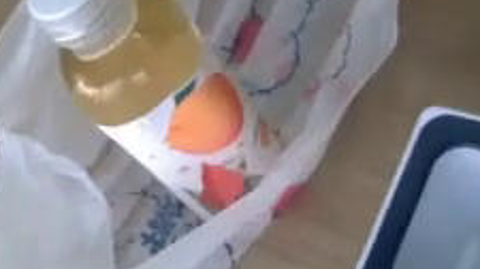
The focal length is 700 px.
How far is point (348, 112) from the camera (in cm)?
41.3
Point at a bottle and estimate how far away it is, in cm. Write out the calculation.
Position in the image: (158, 95)
Endpoints: (92, 117), (200, 37)
Apparent span = √((200 - 92)² + (117 - 37)²) = 134 px
True span ≈ 5.9 cm
Depth = focal length × true span / apparent span = 700 × 5.9 / 134 = 30.8 cm
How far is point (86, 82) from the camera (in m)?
0.298
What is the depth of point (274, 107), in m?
0.432
